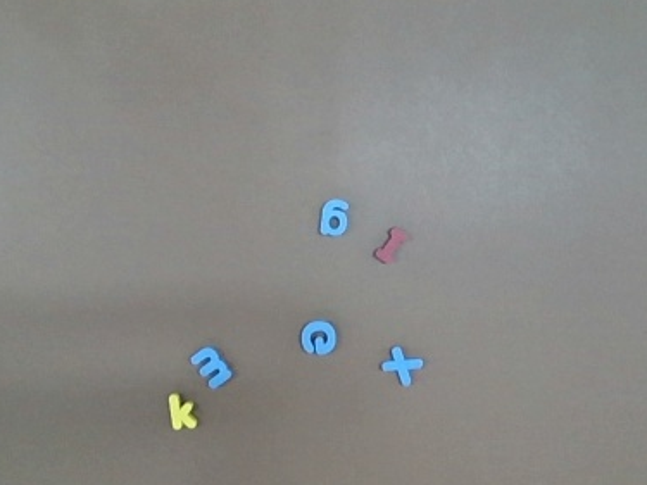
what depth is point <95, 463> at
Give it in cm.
63.2 centimeters
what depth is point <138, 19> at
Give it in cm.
60.6 centimeters
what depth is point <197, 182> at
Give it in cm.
61.5 centimeters
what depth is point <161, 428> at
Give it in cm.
62.9 centimeters
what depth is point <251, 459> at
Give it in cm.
63.0 centimeters
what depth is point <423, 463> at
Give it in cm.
62.7 centimeters
